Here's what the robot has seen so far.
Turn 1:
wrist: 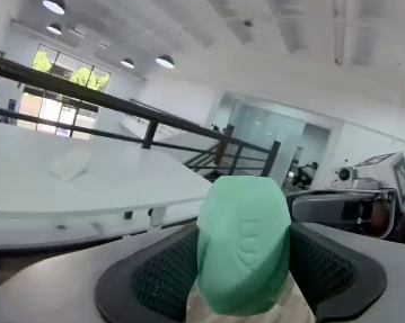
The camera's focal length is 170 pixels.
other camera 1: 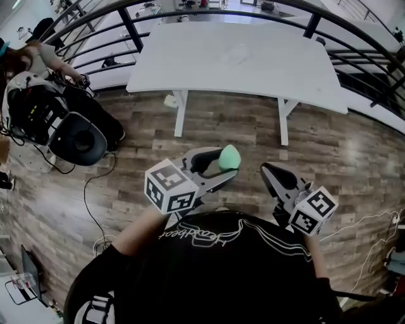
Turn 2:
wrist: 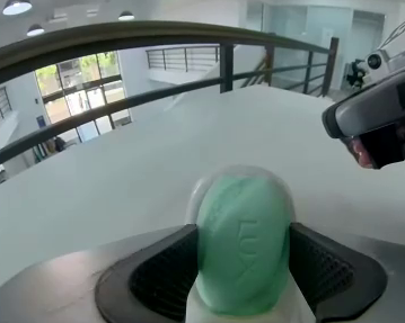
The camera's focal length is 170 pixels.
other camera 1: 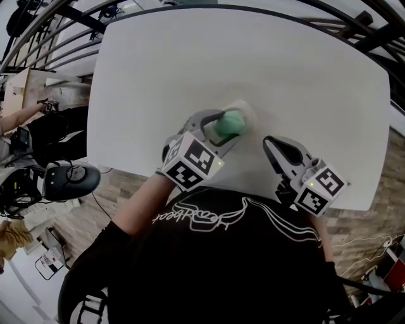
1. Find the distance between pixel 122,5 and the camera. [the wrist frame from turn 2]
15.4 feet
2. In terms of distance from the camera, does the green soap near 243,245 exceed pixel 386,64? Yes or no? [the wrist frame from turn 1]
no
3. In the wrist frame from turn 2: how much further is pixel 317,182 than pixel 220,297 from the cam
0.5 feet
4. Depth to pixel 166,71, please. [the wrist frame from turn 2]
21.0 feet
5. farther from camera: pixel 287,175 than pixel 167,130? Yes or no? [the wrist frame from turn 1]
no
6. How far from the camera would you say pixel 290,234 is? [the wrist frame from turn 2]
0.3 feet
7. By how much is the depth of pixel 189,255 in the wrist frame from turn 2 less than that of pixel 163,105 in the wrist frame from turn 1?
21.8 feet
